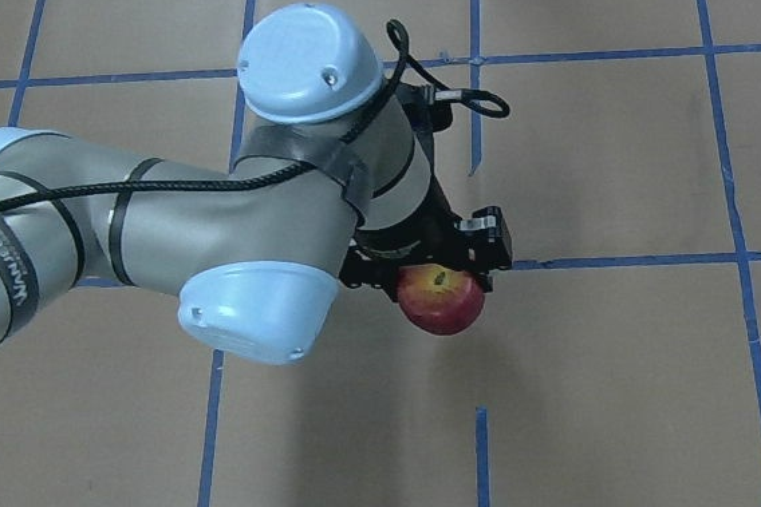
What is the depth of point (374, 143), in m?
0.542
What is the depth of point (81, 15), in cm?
103.7
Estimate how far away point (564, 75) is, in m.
0.965
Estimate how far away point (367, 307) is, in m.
0.870
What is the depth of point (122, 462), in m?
0.827
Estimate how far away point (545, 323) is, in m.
0.858
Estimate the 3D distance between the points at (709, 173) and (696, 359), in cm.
19.2
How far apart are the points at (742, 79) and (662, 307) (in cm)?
26.7
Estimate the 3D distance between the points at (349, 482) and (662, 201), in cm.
39.6
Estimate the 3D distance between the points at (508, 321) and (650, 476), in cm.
18.6
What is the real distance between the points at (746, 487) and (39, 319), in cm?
66.2
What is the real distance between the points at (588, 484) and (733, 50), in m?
0.481
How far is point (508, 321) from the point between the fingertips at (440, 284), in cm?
9.4
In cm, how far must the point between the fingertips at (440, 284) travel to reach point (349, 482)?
18.8
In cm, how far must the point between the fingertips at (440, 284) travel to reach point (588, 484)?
21.2
